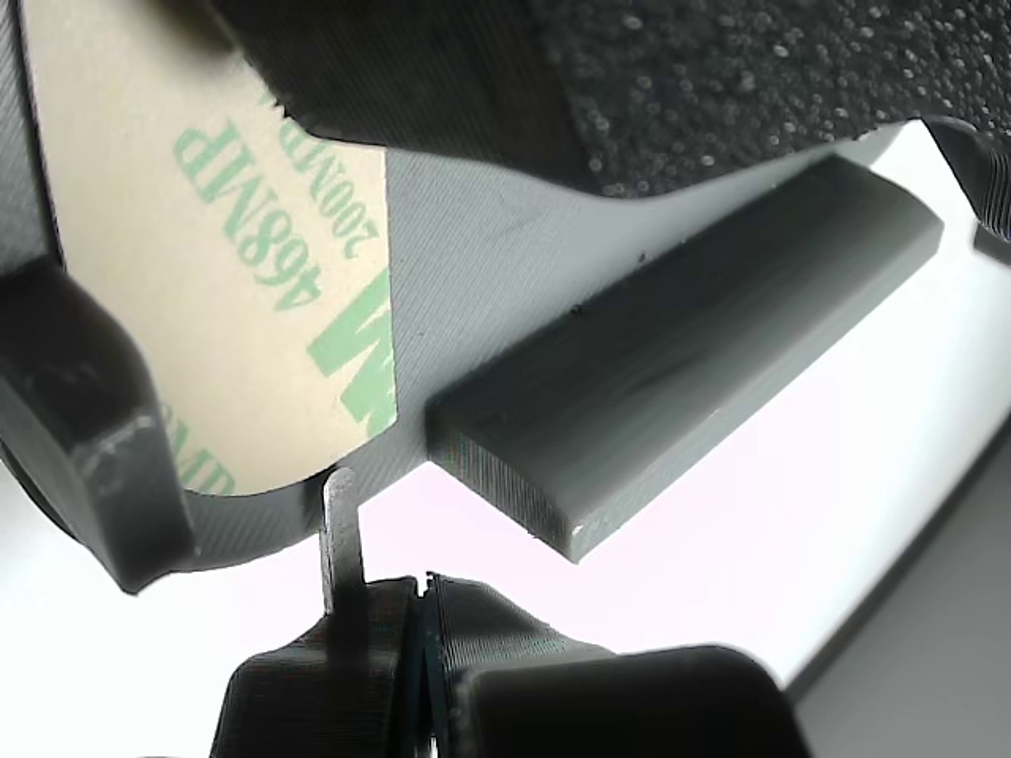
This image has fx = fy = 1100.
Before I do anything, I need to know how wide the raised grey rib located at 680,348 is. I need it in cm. 2.3cm
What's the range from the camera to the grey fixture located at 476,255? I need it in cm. 10.7cm
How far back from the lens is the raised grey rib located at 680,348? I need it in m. 0.123m
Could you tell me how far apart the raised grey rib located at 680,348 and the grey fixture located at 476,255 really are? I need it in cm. 2.9cm
